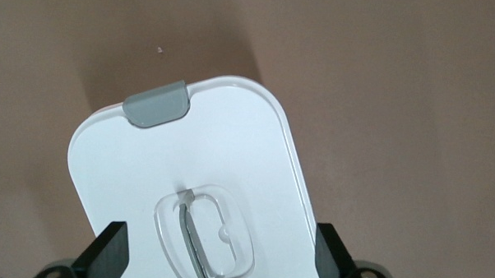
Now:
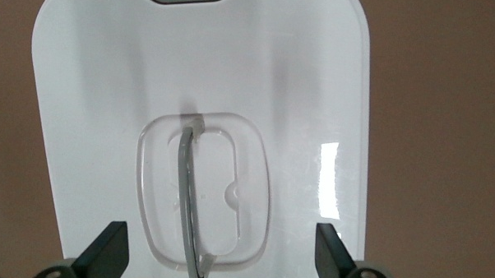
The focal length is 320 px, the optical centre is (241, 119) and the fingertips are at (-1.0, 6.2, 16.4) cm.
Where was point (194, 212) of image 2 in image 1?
[201, 250]
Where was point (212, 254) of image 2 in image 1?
[221, 275]
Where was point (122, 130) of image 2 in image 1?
[142, 210]
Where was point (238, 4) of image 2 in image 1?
[194, 117]
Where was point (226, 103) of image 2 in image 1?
[203, 178]
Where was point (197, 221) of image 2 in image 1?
[205, 256]
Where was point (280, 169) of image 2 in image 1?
[250, 211]
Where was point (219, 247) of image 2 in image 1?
[225, 269]
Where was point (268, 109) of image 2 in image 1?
[232, 176]
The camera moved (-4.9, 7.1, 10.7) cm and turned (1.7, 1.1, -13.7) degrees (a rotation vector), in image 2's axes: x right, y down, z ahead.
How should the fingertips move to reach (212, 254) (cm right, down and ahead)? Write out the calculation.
Same point in image 1: (221, 275)
Lens distortion: small
Without the rotation = (221, 275) rotated by (-1.7, -1.1, 13.7) degrees = (176, 277)
Shift in x = 176 − 212 = -36 px
Pixels from centre = 176 − 241 = -65 px
Depth = (focal length × move right − pixels from centre × move ahead) / shift = (320 × (-4.9) − (-65) × 10.7) / (-36) = (-1568 − (-695.5)) / (-36) = -872.5 / (-36) = 24.2 cm
Right of the camera = (x − centre x) × depth / focal length = (212 − 241) × 24.2 / 320 = -2.2 cm
Down from the camera = (y − centre y) × depth / focal length = (254 − 119) × 24.2 / 320 = 10.2 cm
From the fingertips = (right, down, depth) − fingertips = (-2.2, 10.2, 24.2) − (-1.0, 6.2, 16.4) = (-1.2, 4.0, 7.8) cm
Would the fingertips close on that exact spot? no
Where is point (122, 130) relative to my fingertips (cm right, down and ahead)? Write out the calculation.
Same point in image 1: (142, 210)
Lens distortion: small
Without the rotation = (142, 210) rotated by (-1.7, -1.1, 13.7) degrees = (114, 194)
Shift in y = 194 − 130 = 64 px
Pixels from centre = 194 − 119 = 75 px
Depth = (focal length × move down − pixels from centre × move ahead) / shift = (320 × 7.1 − 75 × 10.7) / 64 = (2272 − 802.5) / 64 = 1469.5 / 64 = 23.0 cm
Right of the camera = (x − centre x) × depth / focal length = (122 − 241) × 23.0 / 320 = -8.6 cm
Down from the camera = (y − centre y) × depth / focal length = (130 − 119) × 23.0 / 320 = 0.8 cm
From the fingertips = (right, down, depth) − fingertips = (-8.6, 0.8, 23.0) − (-1.0, 6.2, 16.4) = (-7.6, -5.4, 6.6) cm
Would the fingertips close on that exact spot? no
